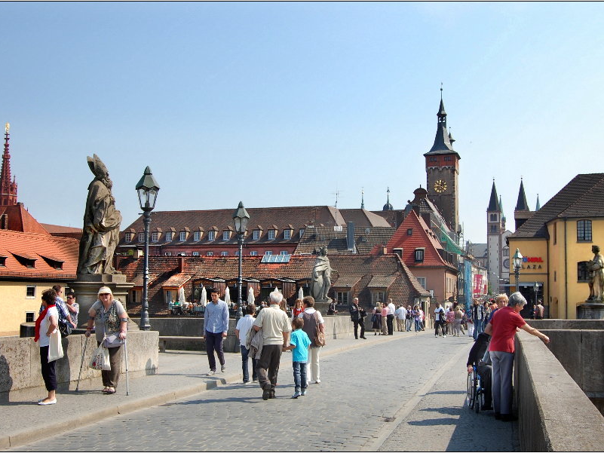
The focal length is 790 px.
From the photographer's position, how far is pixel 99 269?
590 inches

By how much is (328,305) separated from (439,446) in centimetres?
2710

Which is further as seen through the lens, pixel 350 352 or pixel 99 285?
pixel 350 352

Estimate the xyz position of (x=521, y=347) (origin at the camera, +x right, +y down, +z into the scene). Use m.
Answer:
(2.87, 1.59, 10.36)

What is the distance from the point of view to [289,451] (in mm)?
8202

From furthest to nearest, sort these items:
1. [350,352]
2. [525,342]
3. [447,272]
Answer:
[447,272], [350,352], [525,342]

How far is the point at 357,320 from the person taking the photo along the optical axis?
1286 inches

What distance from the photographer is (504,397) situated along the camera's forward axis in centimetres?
1012

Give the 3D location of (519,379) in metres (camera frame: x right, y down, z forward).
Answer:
(2.68, 1.89, 9.79)

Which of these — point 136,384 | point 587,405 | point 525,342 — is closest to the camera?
point 587,405

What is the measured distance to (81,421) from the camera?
9863 millimetres

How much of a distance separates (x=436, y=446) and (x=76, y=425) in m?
4.40

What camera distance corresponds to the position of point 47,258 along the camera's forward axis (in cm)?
5809

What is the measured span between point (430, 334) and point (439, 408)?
31.0 metres

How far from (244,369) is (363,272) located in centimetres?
5107

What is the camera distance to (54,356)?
10820 millimetres

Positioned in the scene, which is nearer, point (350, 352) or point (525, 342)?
point (525, 342)

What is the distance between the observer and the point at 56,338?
35.7ft

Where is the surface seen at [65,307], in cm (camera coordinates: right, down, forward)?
(-396, 137, 1322)

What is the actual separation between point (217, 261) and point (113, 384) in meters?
53.3

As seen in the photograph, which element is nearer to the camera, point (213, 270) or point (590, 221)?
point (590, 221)

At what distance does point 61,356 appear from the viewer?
10961 mm

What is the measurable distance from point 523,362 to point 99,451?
4723 mm
